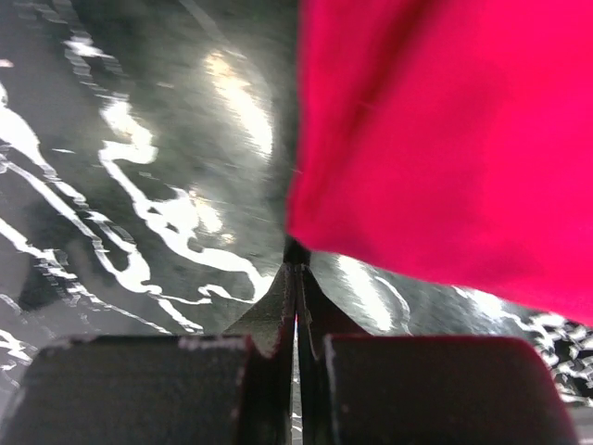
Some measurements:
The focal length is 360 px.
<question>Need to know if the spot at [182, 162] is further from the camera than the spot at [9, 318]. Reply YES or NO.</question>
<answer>NO</answer>
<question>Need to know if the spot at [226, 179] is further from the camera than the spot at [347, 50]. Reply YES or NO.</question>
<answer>YES</answer>
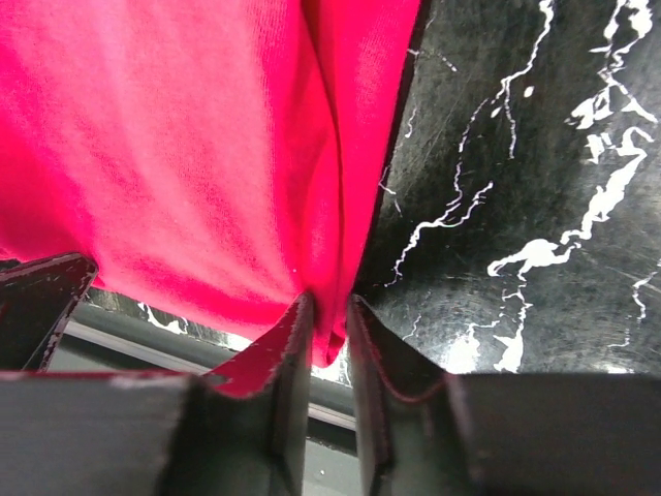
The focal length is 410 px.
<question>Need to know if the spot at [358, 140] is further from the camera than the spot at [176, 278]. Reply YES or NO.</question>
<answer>NO</answer>
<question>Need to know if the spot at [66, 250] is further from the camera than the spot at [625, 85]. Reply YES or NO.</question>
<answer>YES</answer>
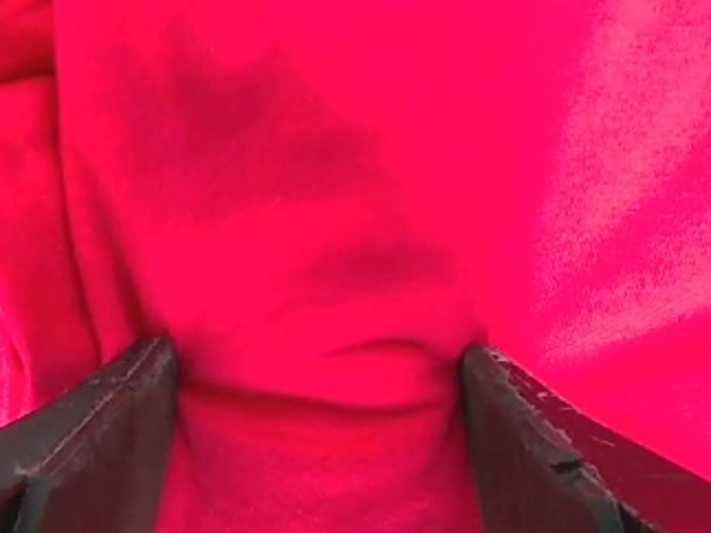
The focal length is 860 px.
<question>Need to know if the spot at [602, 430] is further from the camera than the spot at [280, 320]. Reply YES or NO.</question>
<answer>NO</answer>
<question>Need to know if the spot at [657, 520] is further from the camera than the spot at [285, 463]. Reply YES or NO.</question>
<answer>NO</answer>
